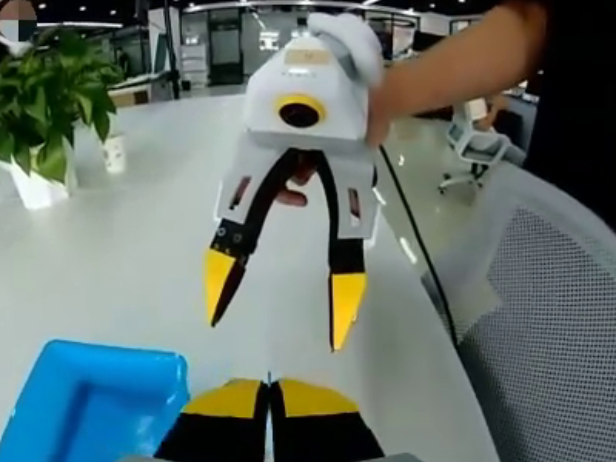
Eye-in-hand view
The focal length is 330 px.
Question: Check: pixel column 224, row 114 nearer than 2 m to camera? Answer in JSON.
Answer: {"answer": true}

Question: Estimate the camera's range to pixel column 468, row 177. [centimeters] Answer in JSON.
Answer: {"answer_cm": 239.1}

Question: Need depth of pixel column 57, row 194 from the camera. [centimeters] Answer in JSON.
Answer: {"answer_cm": 49.3}

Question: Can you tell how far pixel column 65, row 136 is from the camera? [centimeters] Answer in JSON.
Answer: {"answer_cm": 41.7}

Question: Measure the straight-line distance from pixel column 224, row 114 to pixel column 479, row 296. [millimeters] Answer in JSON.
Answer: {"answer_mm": 1059}

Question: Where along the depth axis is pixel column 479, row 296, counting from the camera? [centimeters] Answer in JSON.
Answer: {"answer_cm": 30.3}

